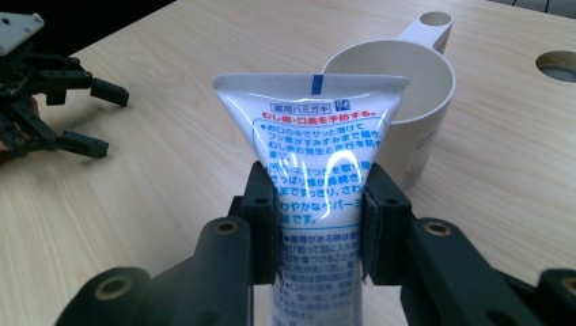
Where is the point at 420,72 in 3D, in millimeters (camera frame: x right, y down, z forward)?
(85, -57, 187)

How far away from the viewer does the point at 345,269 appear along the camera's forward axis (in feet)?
0.28

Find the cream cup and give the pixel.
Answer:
[406,95]

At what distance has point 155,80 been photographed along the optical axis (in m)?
0.39

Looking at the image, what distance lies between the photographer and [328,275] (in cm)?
8.4

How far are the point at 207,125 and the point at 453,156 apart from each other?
0.24m

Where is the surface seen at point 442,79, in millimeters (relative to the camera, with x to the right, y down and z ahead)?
(91, -49, 173)

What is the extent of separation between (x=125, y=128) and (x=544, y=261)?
1.297ft

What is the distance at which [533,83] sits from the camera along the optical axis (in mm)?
278

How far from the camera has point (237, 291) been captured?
51 millimetres

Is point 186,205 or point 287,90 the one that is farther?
point 186,205

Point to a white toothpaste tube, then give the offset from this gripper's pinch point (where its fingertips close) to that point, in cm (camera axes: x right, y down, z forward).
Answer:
[317,156], offset (0.0, -0.8, -2.7)

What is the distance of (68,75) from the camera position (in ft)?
1.05

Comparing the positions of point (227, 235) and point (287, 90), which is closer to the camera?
point (227, 235)

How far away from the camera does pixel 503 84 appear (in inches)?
11.11

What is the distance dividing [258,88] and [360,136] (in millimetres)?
34

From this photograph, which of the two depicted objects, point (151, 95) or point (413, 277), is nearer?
point (413, 277)

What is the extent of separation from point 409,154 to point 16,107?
334 millimetres

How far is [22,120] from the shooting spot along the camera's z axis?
266mm
